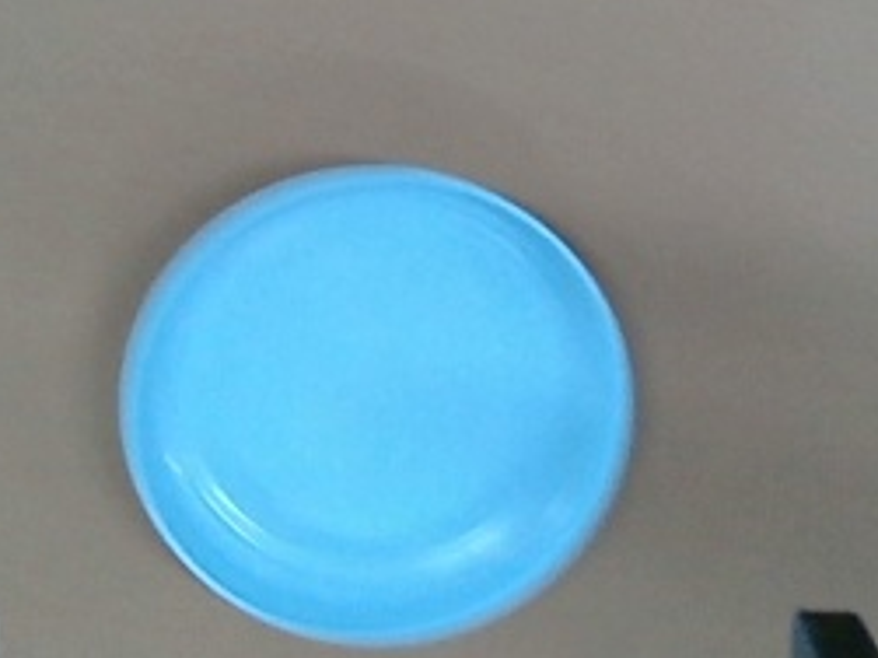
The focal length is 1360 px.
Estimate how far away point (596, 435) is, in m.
0.554
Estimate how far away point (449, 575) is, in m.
0.562
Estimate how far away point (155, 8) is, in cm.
52.1
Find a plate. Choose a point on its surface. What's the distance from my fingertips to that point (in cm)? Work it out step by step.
Where the fingertips would meet: at (405, 635), depth ≈ 16.4 cm
Plate: at (372, 379), depth ≈ 55.0 cm
Ahead = object depth - fingertip depth = 55.0 - 16.4 = 38.6 cm
Right of the fingertips ≈ -3.9 cm
Down from the fingertips ≈ 3.7 cm
Total distance = √(ahead² + right² + down²) = √(38.6² + (-3.9)² + 3.7²) = 39.0 cm
